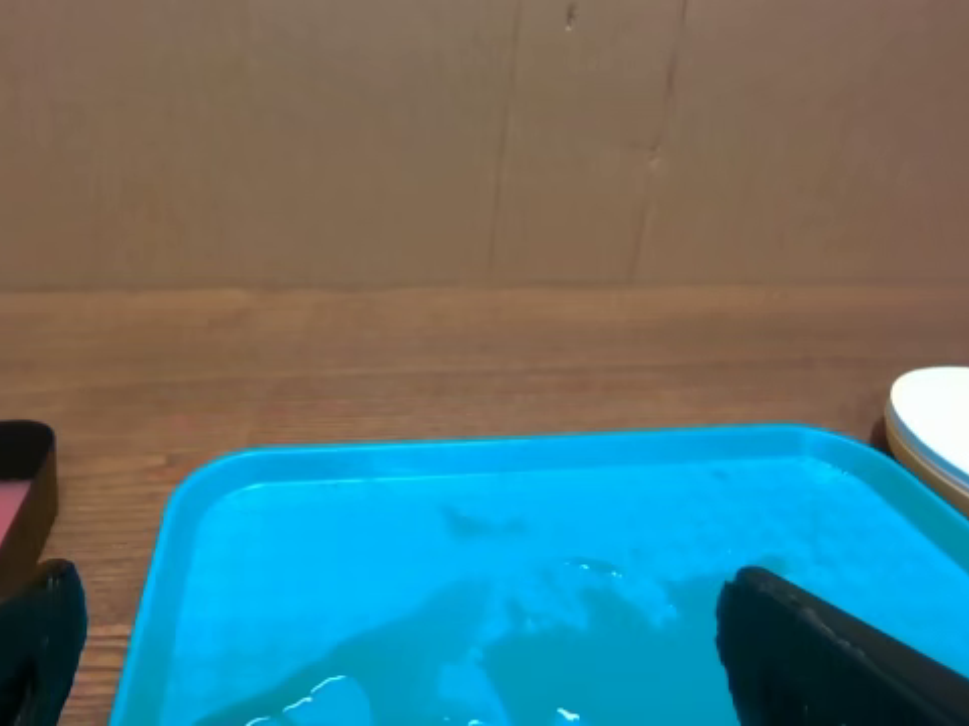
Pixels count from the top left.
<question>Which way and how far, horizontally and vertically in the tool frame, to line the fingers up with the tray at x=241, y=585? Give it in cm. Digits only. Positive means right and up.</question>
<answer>(-7.5, -15.3)</answer>
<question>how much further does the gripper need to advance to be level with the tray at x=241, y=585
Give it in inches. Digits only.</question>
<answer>6.2</answer>
